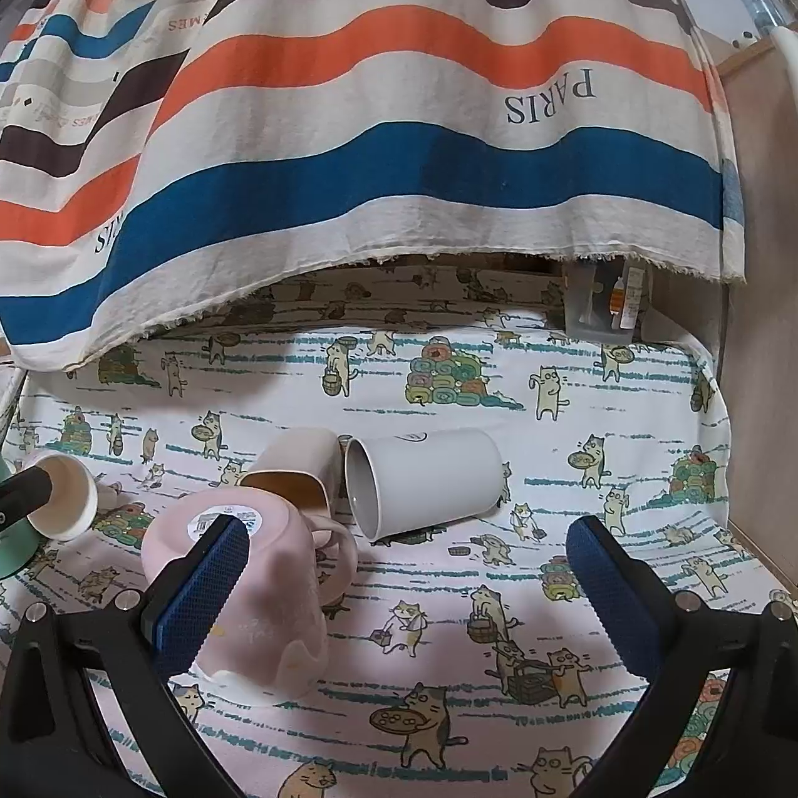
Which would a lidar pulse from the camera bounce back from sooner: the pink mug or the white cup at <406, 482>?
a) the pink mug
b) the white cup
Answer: a
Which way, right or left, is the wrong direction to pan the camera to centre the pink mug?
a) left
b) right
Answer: b
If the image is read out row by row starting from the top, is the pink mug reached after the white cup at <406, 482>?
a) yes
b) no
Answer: a
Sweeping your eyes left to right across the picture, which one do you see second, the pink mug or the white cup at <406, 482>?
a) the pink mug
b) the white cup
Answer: b
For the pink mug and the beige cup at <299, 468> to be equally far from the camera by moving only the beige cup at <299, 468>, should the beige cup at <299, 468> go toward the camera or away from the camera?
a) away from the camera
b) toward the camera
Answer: b
